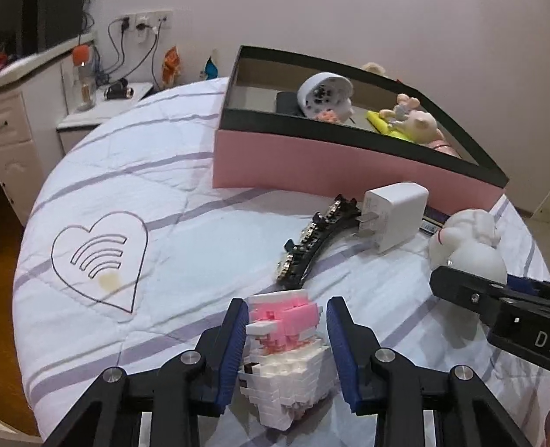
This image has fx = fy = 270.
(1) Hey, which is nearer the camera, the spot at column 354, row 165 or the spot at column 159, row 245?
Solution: It's the spot at column 159, row 245.
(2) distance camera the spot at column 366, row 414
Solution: About 6.1cm from the camera.
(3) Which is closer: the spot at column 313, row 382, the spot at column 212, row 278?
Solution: The spot at column 313, row 382 is the nearer one.
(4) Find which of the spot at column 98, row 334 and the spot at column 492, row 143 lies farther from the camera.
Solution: That's the spot at column 492, row 143.
